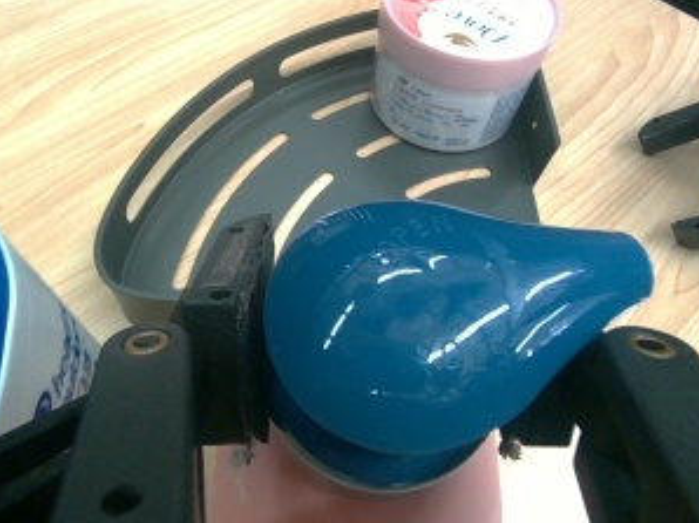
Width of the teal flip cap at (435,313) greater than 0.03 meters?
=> yes
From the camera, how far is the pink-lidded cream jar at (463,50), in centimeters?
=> 25.3 centimeters
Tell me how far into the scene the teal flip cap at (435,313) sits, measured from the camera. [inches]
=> 2.9 inches
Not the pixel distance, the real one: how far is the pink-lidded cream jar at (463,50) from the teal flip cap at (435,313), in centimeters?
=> 21.5 centimeters
